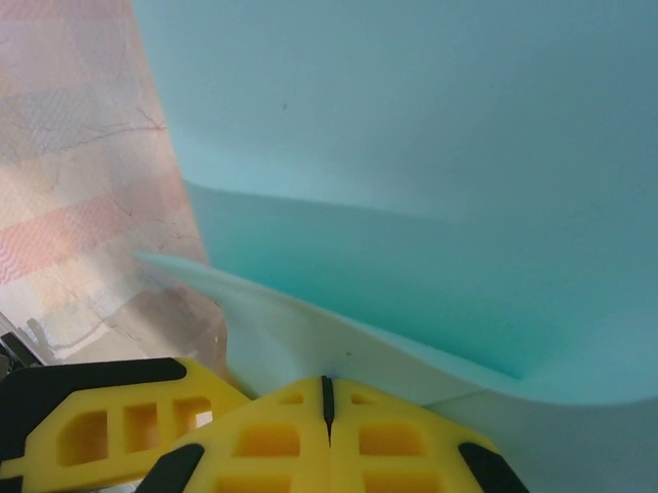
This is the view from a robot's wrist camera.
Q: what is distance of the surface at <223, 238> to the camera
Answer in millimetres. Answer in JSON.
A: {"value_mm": 95}
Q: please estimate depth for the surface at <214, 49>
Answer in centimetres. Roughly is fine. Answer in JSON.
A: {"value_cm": 7}
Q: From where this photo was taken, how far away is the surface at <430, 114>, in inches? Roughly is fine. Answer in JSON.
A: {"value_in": 2}
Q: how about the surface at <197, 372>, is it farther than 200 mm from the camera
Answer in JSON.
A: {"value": false}
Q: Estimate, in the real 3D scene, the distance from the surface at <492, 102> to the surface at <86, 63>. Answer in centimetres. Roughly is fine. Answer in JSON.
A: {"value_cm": 10}
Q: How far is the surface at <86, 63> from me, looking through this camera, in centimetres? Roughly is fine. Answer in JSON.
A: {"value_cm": 10}
